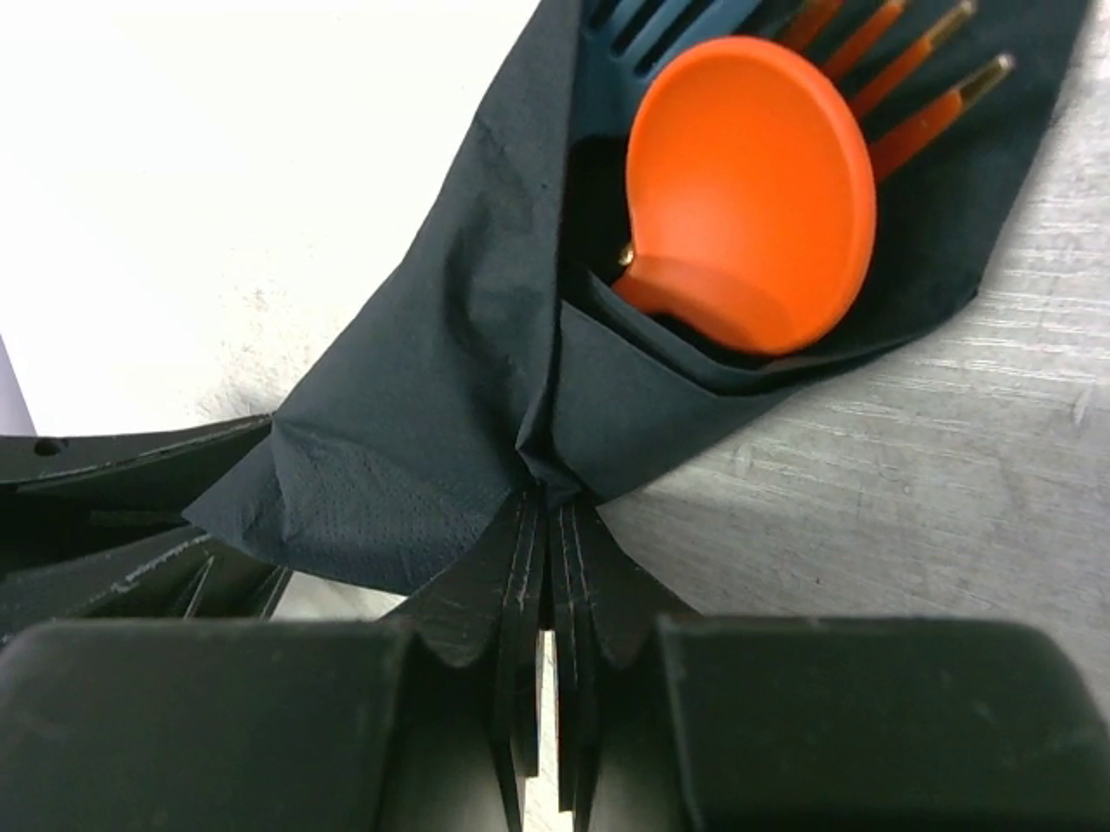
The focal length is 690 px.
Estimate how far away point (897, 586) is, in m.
0.107
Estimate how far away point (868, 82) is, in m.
0.084
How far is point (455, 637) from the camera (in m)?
0.071
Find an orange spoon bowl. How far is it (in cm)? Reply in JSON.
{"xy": [750, 163], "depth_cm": 8.5}
